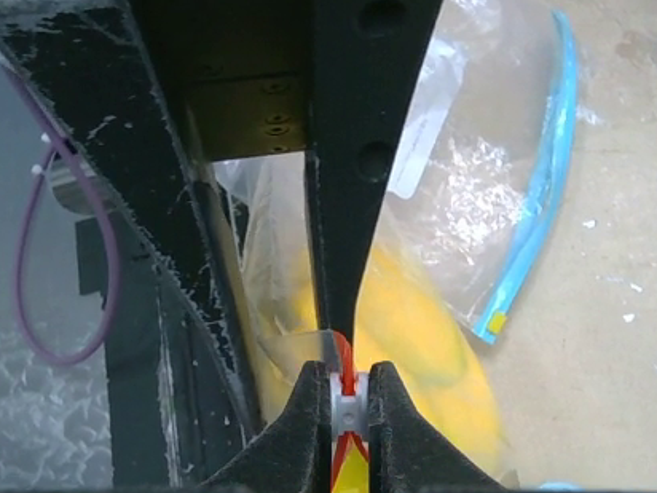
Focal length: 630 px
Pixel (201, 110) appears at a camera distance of 6.1 inches.
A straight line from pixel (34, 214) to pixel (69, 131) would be 18.8 inches long.
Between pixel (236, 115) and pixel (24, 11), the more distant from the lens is pixel (236, 115).
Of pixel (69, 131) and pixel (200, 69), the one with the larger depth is pixel (200, 69).
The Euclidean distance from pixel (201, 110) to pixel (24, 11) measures 2.5 inches.
